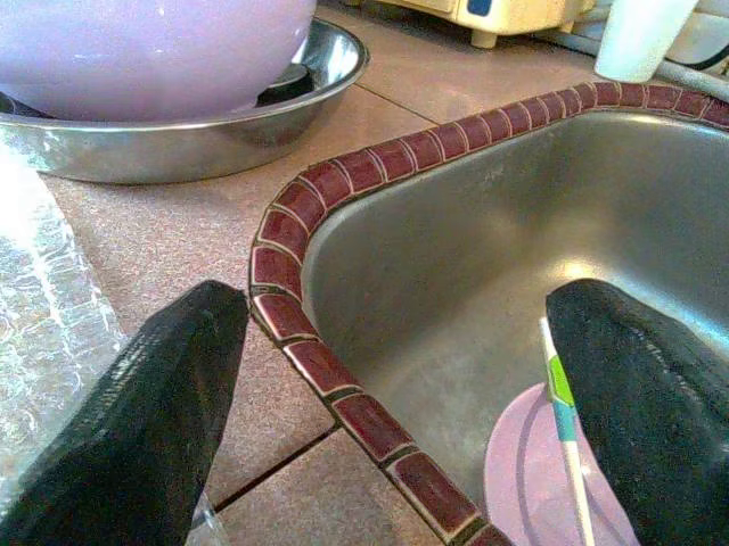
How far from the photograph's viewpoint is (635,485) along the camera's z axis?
0.239ft

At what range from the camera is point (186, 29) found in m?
0.137

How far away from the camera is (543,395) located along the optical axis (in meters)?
0.239

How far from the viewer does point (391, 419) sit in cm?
11.0

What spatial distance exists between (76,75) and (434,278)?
0.195 meters

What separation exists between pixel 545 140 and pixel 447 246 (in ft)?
0.307

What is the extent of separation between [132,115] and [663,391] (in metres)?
0.173

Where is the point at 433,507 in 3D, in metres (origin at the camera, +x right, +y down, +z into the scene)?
(0.014, 0.049, 0.092)

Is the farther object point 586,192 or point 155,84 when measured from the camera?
point 586,192

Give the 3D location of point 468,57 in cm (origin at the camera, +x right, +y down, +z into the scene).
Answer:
(7.5, -15.2, 33.3)

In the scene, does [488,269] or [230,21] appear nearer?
[230,21]

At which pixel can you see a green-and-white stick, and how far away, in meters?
(563, 420), 0.225 meters

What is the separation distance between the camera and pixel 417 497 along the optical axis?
9.3 cm

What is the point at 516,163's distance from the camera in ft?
0.898

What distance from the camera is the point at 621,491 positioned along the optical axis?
7.6 cm

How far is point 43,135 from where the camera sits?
144 millimetres

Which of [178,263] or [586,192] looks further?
[586,192]

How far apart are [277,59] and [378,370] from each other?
18.3 cm
